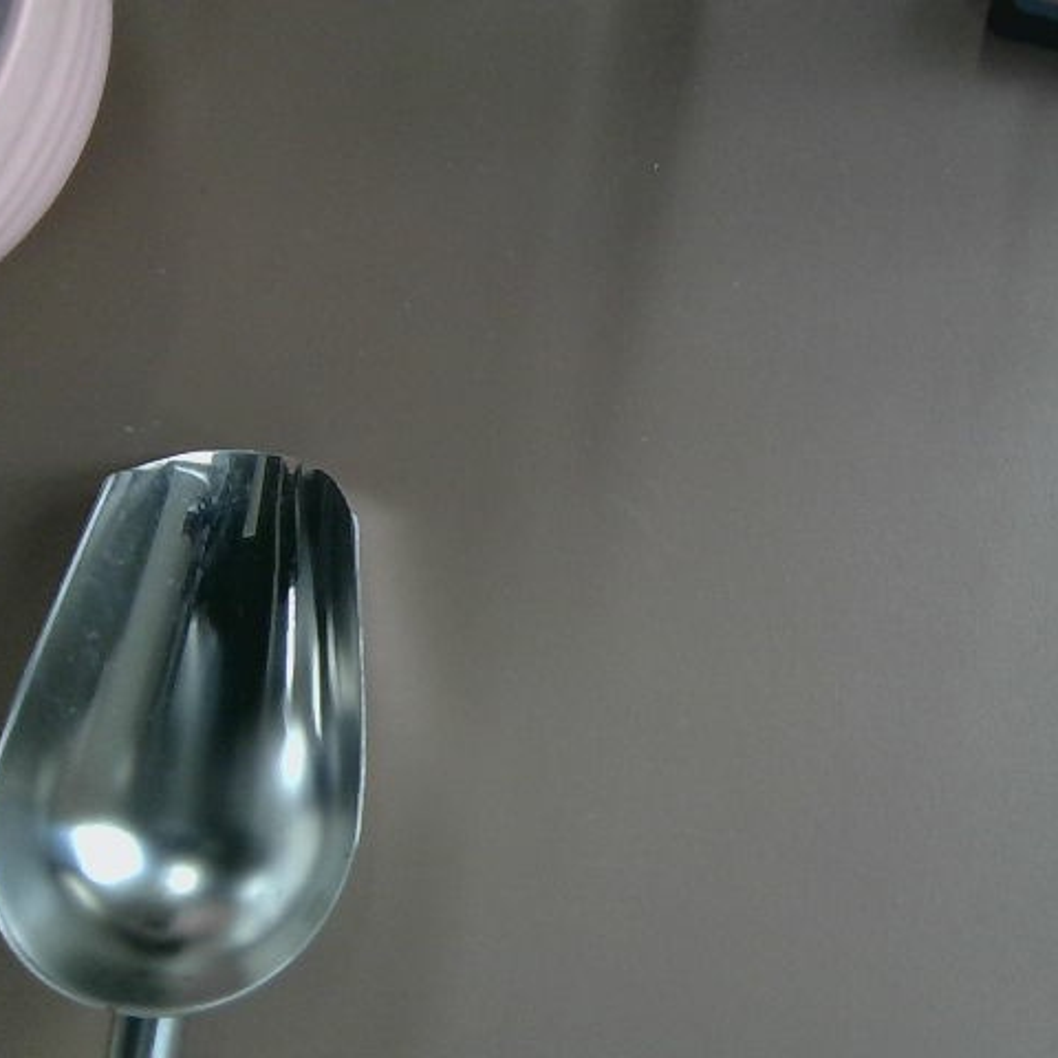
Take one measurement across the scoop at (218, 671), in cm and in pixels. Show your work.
Actual span ≈ 14.6 cm
Edge pixels: (107, 1006), (288, 462)
Apparent span = sqrt((288 - 107)^2 + (1006 - 462)^2) = 573 px
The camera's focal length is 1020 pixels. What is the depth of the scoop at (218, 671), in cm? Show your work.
Distance from the camera = focal length * actual span / apparent span = 1020 * 14.6 / 573 = 26.0 cm
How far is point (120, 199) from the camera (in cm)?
29.5
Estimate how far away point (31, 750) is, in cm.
26.5
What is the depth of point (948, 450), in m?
0.30
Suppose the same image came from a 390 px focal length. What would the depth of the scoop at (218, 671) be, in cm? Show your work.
Distance from the camera = focal length * actual span / apparent span = 390 * 14.6 / 573 = 9.9 cm
